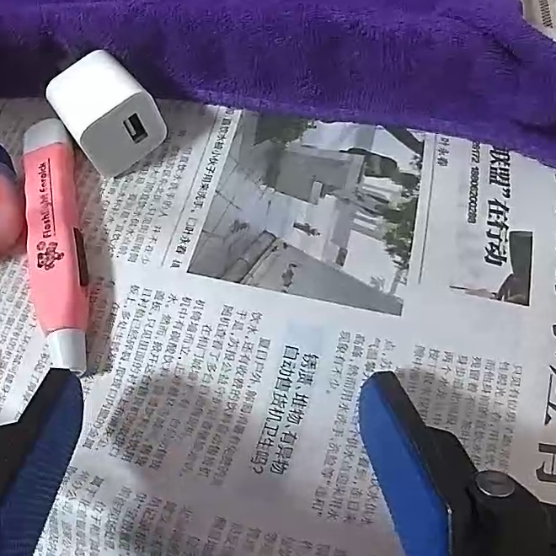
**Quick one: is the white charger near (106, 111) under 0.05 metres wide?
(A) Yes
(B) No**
(A)

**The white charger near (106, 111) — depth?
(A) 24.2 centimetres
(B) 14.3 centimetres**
(B)

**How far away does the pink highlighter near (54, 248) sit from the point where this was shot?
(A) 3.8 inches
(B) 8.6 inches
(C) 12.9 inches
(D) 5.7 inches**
(D)

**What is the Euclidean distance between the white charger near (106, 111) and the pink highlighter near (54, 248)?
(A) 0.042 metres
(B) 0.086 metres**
(A)

